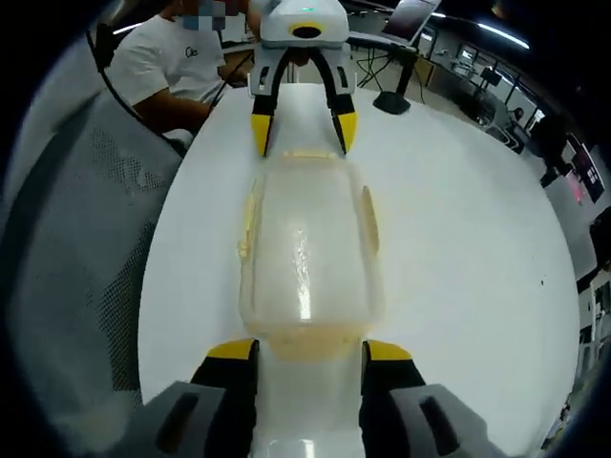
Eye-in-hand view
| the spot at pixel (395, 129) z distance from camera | 0.28 m |
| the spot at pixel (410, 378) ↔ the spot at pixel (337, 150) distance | 0.24 m |
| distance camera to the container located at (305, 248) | 0.17 m |
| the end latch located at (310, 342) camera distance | 0.14 m |
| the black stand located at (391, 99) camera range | 0.30 m |
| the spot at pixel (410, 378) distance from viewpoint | 0.06 m |
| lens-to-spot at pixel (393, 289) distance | 0.16 m |
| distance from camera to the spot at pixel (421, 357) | 0.13 m |
